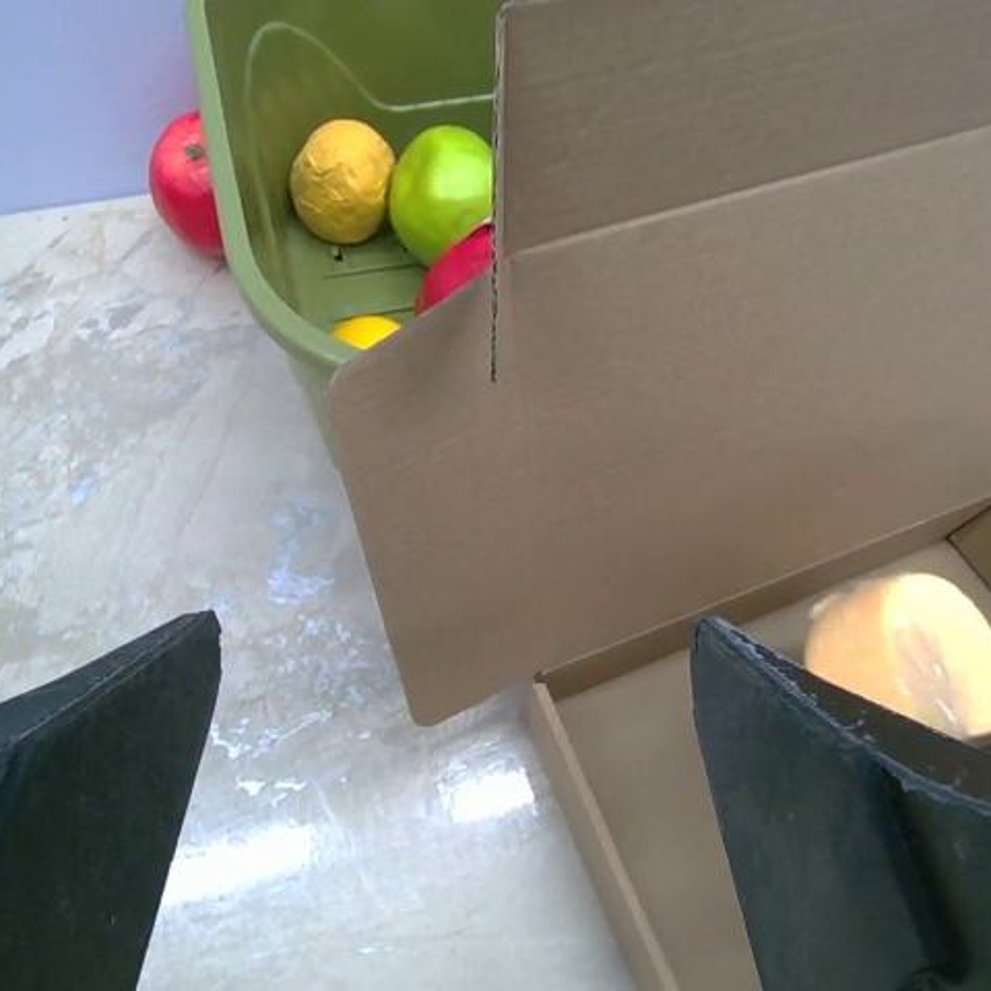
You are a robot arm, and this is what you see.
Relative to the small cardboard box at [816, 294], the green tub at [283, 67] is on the left in the image.
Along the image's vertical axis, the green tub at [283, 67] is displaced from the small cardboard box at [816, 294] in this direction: up.
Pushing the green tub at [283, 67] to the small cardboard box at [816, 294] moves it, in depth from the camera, closer
